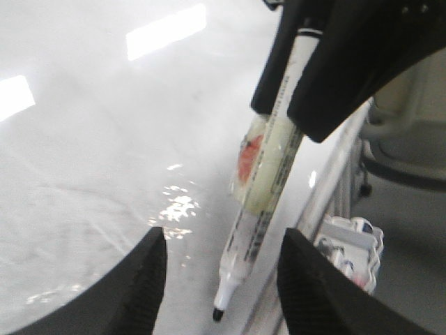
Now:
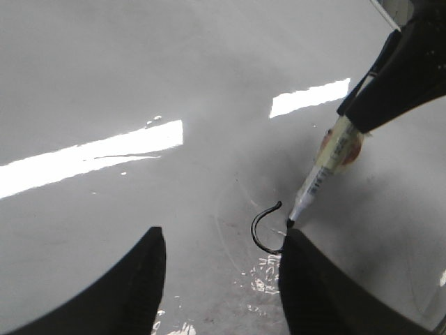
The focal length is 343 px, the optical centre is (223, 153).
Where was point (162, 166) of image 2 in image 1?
out of view
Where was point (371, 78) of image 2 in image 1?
moved
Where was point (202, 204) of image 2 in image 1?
out of view
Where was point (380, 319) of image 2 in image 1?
on the gripper
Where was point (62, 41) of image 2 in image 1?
out of view
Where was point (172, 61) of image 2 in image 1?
out of view
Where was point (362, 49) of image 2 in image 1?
out of view
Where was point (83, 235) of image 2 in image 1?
out of view
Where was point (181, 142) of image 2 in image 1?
out of view
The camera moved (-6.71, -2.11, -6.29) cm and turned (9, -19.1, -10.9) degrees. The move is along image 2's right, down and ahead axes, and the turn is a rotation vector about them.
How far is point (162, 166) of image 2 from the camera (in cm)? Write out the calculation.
Same point in image 1: out of view, so can't triangulate
Estimated depth ~ 25.1 cm
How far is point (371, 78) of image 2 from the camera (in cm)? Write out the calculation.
Same point in image 1: it moved, so can't triangulate
Estimated depth ~ 23.5 cm
